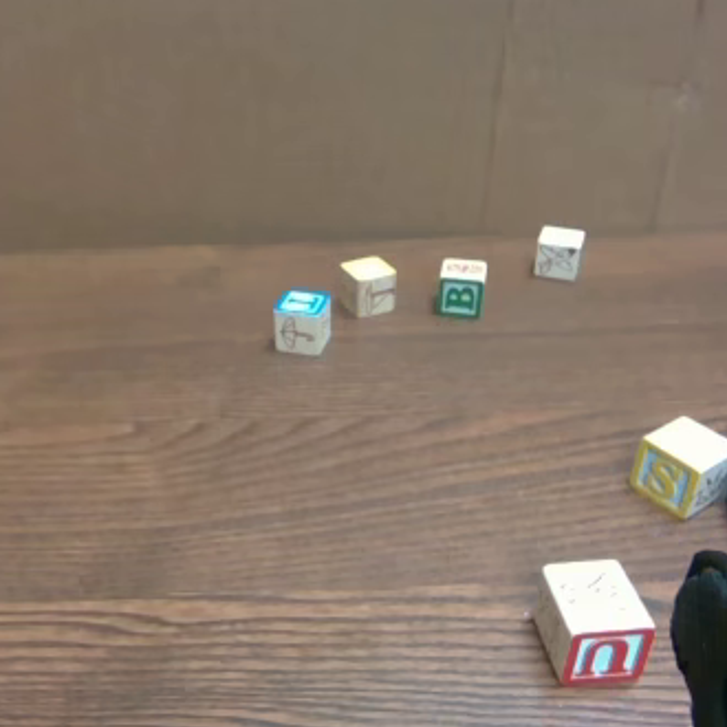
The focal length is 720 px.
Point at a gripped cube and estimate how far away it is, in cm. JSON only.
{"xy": [684, 463], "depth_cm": 31.5}
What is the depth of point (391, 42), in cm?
54.0
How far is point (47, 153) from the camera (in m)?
0.594
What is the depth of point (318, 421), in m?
0.393
